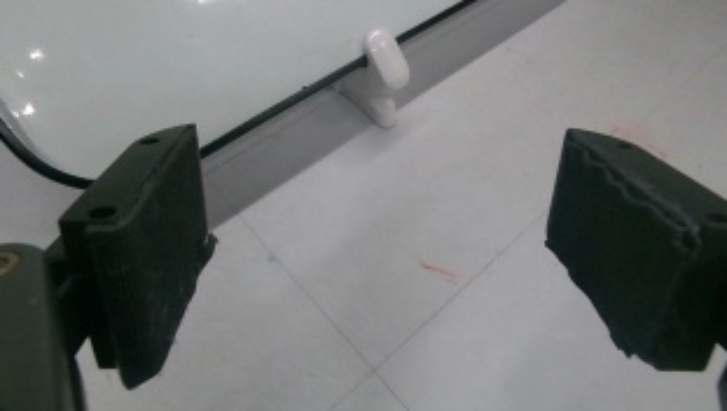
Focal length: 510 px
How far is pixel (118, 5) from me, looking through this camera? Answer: Around 140 millimeters.
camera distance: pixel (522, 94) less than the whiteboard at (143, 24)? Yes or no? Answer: no
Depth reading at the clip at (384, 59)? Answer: Somewhere near 182 millimeters.
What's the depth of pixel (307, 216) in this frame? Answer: I'd say 182 millimeters.
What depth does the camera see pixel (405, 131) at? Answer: The depth is 209 millimeters.
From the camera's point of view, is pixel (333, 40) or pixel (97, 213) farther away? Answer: It would be pixel (333, 40).
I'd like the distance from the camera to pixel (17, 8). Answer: It's about 128 millimeters away.
